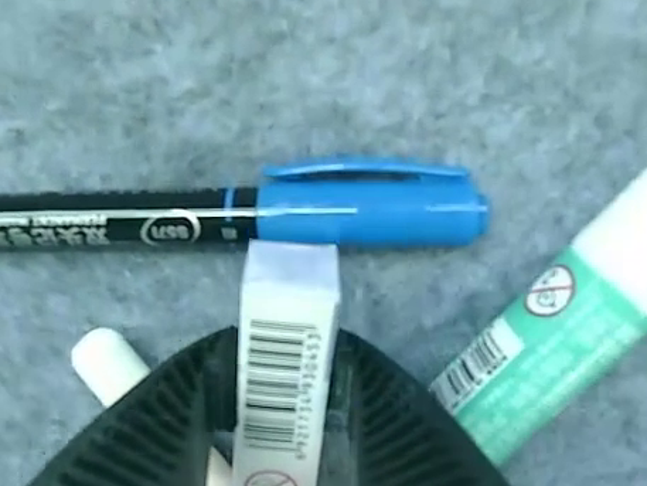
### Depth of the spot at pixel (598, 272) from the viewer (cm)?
approximately 10.7 cm

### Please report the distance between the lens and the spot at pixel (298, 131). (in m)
approximately 0.117 m

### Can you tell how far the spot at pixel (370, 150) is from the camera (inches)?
approximately 4.6 in

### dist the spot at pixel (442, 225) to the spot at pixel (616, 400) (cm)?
approximately 5.6 cm

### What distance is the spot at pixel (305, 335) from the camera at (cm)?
approximately 10.1 cm

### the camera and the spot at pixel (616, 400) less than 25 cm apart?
yes

